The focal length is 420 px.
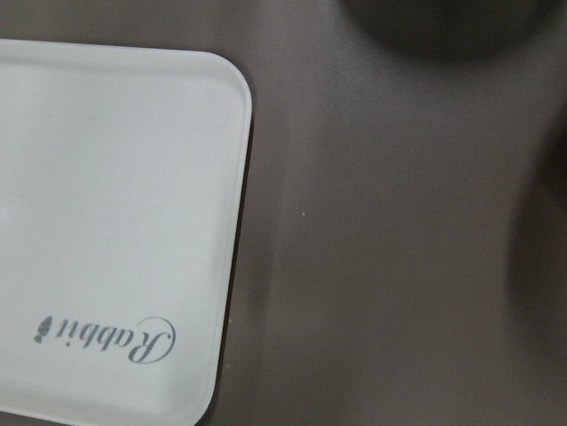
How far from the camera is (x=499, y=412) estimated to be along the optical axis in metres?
0.221

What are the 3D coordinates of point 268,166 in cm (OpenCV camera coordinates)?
(-0.9, -2.8, 24.9)

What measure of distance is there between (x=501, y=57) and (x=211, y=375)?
24.8cm

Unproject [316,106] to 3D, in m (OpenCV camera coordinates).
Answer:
(0.020, -0.064, 0.250)

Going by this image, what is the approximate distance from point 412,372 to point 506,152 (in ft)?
0.436

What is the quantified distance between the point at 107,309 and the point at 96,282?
17 millimetres

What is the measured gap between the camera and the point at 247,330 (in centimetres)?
24.0

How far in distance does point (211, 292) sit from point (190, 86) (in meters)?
0.128

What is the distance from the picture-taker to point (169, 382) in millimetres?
241

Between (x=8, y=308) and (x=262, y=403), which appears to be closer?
(x=262, y=403)

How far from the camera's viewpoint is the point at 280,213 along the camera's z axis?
0.245m

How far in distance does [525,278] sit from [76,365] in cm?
26.2

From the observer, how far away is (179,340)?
0.243 m

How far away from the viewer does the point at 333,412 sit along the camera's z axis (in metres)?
0.230

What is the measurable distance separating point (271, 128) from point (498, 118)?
130 mm

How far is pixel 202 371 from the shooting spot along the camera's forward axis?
23.9 cm

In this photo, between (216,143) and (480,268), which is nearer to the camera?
(480,268)

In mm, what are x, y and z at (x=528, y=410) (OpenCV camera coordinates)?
(129, 104, 219)

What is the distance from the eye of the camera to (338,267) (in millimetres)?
238

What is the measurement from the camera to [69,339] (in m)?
0.250

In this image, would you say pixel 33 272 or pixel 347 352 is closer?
pixel 347 352
